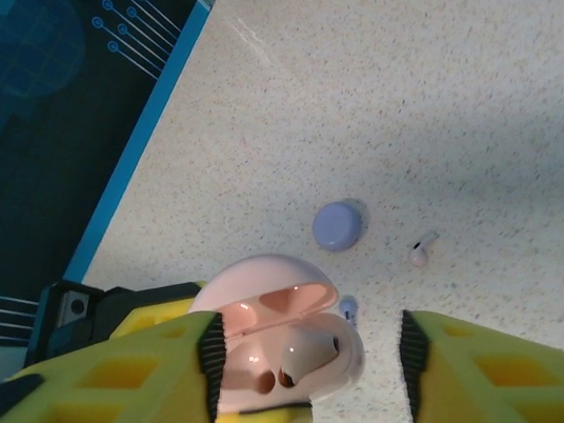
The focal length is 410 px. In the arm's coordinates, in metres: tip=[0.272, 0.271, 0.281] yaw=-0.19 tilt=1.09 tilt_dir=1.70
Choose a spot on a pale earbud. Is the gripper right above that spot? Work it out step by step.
Pale earbud: at (309, 348)
Where the gripper would land: (367, 349)
Error right in the picture ~ -0.013 m
Error up in the picture ~ 0.000 m
Picture right, in the arm's axes = (cos(yaw), sin(yaw)) = (cos(-0.19), sin(-0.19)) = (0.982, -0.189)
Picture up, in the arm's axes = (-sin(yaw), cos(yaw)) = (0.189, 0.982)
Move = error right * picture right + error up * picture up = -0.013 * (0.982, -0.189) + 0.000 * (0.189, 0.982) = (-0.013, 0.002) m
New position = tip + move = (0.272, 0.271) + (-0.013, 0.002) = (0.259, 0.273) m
Length of the move = sqrt((-0.013)**2 + 0.002**2) = 0.013 m
Lined up (within 0.02 m)? 0.013 < 0.02, so yes
